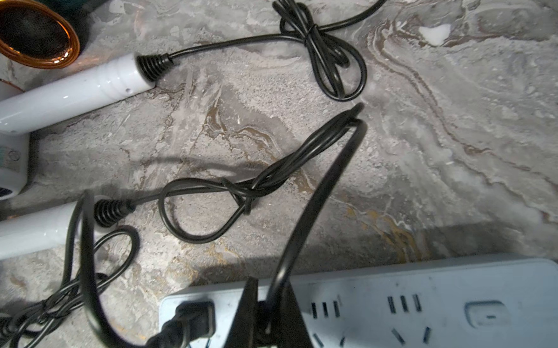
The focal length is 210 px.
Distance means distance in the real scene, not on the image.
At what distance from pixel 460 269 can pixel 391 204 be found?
0.05m

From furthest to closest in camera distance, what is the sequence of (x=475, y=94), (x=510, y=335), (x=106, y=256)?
(x=106, y=256) > (x=475, y=94) > (x=510, y=335)

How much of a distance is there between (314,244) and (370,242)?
0.127ft

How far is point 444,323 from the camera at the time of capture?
11.4cm

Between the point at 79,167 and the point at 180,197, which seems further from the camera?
the point at 79,167

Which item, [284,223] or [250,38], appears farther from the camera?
[250,38]

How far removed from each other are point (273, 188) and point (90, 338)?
20.4 centimetres

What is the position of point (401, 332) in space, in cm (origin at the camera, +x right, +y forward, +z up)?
(6.4, 11.7, -7.8)

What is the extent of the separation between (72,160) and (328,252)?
281mm

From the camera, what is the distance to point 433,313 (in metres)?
0.12

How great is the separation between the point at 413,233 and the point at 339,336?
8.0 centimetres

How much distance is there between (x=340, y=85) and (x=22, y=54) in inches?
14.10

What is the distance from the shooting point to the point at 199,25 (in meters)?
0.23

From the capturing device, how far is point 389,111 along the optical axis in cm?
17.0

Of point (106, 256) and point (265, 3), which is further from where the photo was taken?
point (265, 3)

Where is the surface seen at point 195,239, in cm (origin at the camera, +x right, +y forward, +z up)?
(-7.1, 17.9, -5.2)

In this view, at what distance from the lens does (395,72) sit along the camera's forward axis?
0.576 ft

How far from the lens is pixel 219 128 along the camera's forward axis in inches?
7.77

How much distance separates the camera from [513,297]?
11.1cm

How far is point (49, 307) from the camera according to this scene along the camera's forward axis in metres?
0.17

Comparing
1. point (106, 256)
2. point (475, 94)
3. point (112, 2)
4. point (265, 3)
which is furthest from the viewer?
point (112, 2)

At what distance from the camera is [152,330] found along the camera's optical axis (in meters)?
0.17

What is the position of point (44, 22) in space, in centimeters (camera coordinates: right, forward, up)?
(-26.5, 22.3, 16.0)
